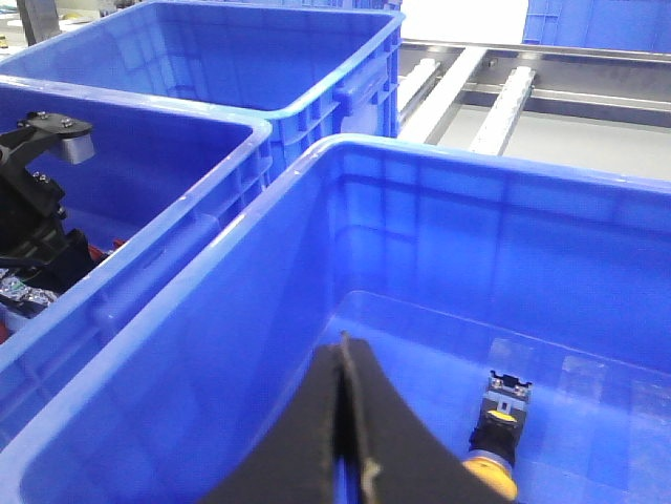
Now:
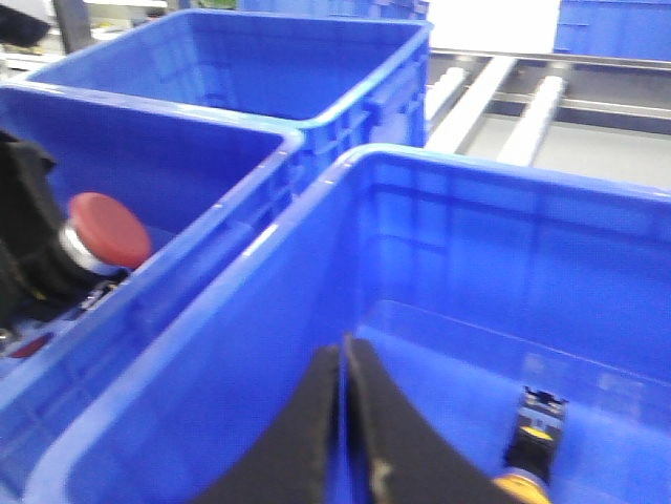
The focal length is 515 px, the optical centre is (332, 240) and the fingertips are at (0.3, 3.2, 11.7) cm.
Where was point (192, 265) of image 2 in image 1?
[155, 258]
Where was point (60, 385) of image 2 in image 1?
[18, 385]
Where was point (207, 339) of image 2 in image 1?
[171, 333]
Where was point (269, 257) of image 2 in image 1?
[236, 249]
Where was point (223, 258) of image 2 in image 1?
[189, 251]
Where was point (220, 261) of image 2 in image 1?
[185, 254]
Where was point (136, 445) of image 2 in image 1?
[96, 444]
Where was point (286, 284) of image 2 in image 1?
[254, 275]
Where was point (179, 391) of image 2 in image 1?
[143, 386]
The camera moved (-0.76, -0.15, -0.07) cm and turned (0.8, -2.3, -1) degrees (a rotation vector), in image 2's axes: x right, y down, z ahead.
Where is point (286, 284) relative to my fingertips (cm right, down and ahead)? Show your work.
Same point in image 1: (254, 275)
Lens distortion: small
Without the rotation = (254, 275) rotated by (-0.8, 2.3, 1) degrees = (274, 281)
Disparity in x = 274 - 286 = -12 px
Pixels from centre = 274 - 332 = -58 px
Depth = (focal length · move right - pixels from centre · move ahead) / disparity = (515 · (-0.76) - (-58) · (-0.07)) / (-12) = (-391.4 - 4.06) / (-12) = -395.46 / (-12) = 33.0 cm
Right of the camera = (x - centre x) · depth / focal length = (286 - 332) · 33.0 / 515 = -2.9 cm
Down from the camera = (y - centre y) · depth / focal length = (284 - 240) · 33.0 / 515 = 2.8 cm
Offset = (right, down, depth) - fingertips = (-2.9, 2.8, 33.0) - (0.3, 3.2, 11.7) = (-3.2, -0.4, 21.3) cm
Would the fingertips close on that exact spot? no
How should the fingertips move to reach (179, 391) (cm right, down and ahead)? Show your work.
Same point in image 1: (143, 386)
Lens distortion: small
Without the rotation = (143, 386) rotated by (-0.8, 2.3, 1) degrees = (163, 389)
Disparity in x = 163 - 179 = -16 px
Pixels from centre = 163 - 332 = -169 px
Depth = (focal length · move right - pixels from centre · move ahead) / disparity = (515 · (-0.76) - (-169) · (-0.07)) / (-16) = (-391.4 - 11.83) / (-16) = -403.23 / (-16) = 25.2 cm
Right of the camera = (x - centre x) · depth / focal length = (179 - 332) · 25.2 / 515 = -7.5 cm
Down from the camera = (y - centre y) · depth / focal length = (391 - 240) · 25.2 / 515 = 7.4 cm
Offset = (right, down, depth) - fingertips = (-7.5, 7.4, 25.2) - (0.3, 3.2, 11.7) = (-7.8, 4.2, 13.5) cm
Would the fingertips close on that exact spot? no
